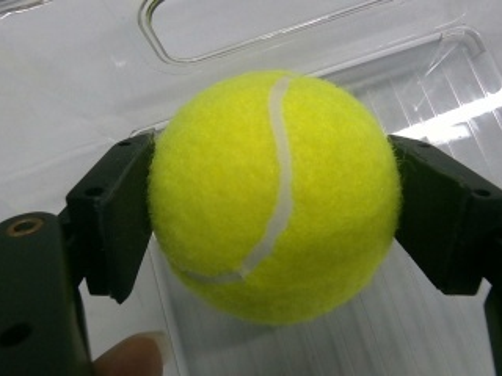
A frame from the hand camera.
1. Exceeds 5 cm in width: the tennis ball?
yep
